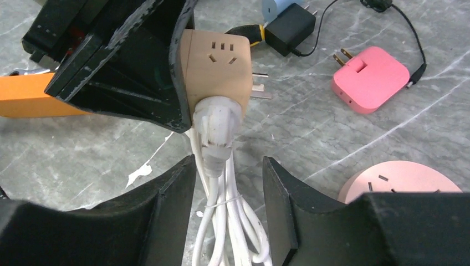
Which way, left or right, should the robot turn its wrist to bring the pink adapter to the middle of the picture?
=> right
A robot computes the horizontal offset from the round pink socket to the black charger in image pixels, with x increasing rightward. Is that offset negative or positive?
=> negative
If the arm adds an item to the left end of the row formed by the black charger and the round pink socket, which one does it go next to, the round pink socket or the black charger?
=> the black charger
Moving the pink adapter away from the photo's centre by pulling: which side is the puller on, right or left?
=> right
